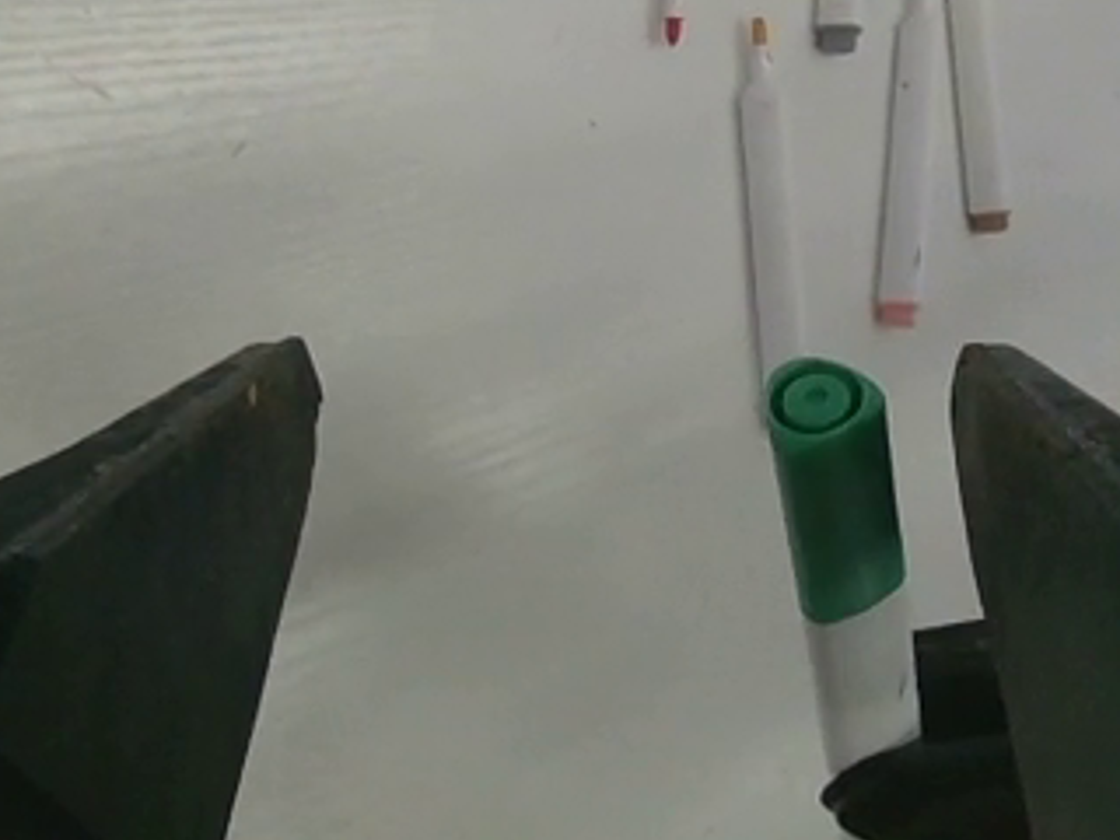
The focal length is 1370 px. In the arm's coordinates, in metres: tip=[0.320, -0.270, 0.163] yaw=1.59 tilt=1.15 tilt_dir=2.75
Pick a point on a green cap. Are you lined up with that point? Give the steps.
Green cap: pixel (827, 411)
Spot straight below the gripper: (132, 366)
Gap right in the image ≈ 0.010 m
Gap up in the image ≈ -0.004 m
Image right, in the arm's axes = (cos(yaw), sin(yaw)) = (cos(1.59), sin(1.59)) = (-0.019, 1.000)
Image up, in the arm's axes = (-sin(yaw), cos(yaw)) = (-1.000, -0.019)
Move = gap right · image right + gap up · image up = 0.010 · (-0.019, 1.000) + (-0.004) · (-1.000, -0.019) = (0.004, 0.010) m
Target = tip + move = (0.320, -0.270) + (0.004, 0.010) = (0.324, -0.260) m
Distance to move = √(0.004² + 0.010²) = 0.011 m
Lined up (within 0.02 m)? 0.011 < 0.02, so yes
